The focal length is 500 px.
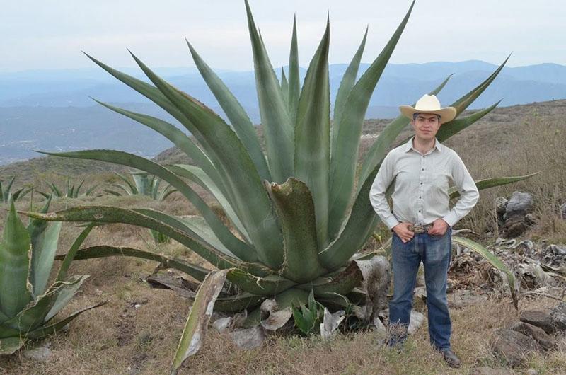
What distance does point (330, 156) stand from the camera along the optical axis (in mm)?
2844

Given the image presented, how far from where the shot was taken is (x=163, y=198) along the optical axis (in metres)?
8.92

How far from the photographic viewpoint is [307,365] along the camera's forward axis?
2.25 metres

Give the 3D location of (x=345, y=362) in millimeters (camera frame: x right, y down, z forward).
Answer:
(285, 797, 2258)

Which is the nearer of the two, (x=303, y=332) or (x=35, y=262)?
(x=303, y=332)

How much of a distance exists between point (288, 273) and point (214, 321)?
63 cm

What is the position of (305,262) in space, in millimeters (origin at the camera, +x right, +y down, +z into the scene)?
(116, 394, 2590)

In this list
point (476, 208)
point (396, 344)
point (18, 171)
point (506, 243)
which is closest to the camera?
point (396, 344)

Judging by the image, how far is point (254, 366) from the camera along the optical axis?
243cm

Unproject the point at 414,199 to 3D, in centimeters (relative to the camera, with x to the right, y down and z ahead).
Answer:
(62, 6, 235)

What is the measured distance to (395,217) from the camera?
8.01 ft

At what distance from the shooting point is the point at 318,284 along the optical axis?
2.73m

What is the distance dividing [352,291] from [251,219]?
0.75 meters

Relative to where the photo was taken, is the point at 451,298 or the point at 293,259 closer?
the point at 293,259

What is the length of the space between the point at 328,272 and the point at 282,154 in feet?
2.33

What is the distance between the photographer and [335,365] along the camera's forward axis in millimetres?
2262

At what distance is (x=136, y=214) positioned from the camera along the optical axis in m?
2.44

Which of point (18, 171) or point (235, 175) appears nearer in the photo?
point (235, 175)

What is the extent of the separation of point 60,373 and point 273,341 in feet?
3.55

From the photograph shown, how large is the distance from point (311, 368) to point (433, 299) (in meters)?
0.74

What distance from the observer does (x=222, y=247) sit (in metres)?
3.04

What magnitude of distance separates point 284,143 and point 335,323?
997 mm

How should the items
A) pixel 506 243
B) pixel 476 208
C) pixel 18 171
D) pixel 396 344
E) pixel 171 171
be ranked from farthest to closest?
pixel 18 171
pixel 476 208
pixel 506 243
pixel 171 171
pixel 396 344
